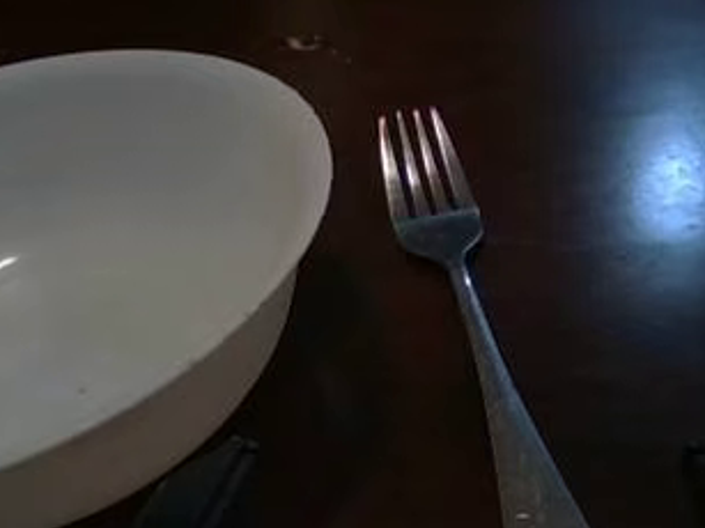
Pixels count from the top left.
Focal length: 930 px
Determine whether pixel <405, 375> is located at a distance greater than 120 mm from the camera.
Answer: yes
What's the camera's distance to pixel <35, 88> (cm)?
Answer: Approximately 25.3 cm.
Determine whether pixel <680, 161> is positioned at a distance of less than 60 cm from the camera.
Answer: yes
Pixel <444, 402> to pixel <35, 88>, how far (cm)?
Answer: approx 13.8 cm
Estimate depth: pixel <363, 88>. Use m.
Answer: Approximately 0.335 m.
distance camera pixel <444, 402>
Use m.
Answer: I'd estimate 0.205 m.
